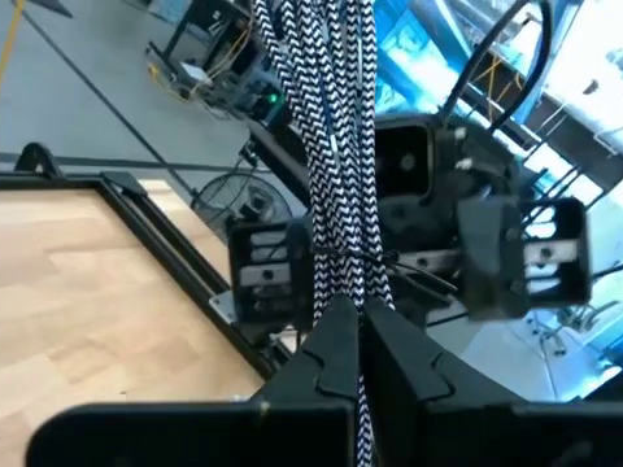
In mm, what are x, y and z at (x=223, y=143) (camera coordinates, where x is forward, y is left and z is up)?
(3884, 804, 830)

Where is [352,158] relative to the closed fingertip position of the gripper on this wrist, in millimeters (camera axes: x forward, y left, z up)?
(14, -1, 42)

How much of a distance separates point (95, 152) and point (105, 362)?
7.872 ft

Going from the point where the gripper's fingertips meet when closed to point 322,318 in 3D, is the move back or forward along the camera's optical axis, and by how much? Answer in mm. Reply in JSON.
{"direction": "back", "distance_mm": 20}

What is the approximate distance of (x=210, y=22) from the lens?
4.30m

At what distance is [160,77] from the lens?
13.422 feet

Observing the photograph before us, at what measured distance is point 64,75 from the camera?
3058 millimetres

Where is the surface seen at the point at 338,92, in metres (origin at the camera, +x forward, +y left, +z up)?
(0.120, -0.008, 0.040)

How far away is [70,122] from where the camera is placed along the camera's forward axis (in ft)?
8.58

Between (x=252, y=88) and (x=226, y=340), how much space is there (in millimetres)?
4104

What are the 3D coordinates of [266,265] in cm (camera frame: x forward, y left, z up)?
(23.0, 2.4, -1.7)

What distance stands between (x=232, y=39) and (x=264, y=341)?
4.26 m

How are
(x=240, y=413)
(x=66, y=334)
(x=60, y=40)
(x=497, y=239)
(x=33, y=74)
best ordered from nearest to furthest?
(x=240, y=413)
(x=497, y=239)
(x=66, y=334)
(x=33, y=74)
(x=60, y=40)

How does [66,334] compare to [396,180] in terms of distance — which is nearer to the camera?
[396,180]

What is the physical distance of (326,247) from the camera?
12.6 centimetres

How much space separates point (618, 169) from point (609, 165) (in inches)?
3.13

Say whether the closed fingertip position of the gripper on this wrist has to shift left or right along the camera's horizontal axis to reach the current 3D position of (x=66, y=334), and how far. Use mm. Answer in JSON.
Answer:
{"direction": "left", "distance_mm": 291}

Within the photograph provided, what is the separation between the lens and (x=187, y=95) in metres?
4.21

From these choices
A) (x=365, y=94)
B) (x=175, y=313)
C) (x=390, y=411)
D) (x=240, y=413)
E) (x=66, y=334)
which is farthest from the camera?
(x=175, y=313)

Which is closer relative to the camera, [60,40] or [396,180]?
[396,180]

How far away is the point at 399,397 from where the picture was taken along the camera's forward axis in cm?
6.9

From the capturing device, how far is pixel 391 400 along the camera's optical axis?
7.4 centimetres

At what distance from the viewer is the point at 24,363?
422 millimetres

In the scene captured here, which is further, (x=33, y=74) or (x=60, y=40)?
(x=60, y=40)

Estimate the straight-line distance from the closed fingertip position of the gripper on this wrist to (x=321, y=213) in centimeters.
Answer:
3.2

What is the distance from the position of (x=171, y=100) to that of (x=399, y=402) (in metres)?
4.21

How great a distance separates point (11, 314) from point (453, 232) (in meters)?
0.47
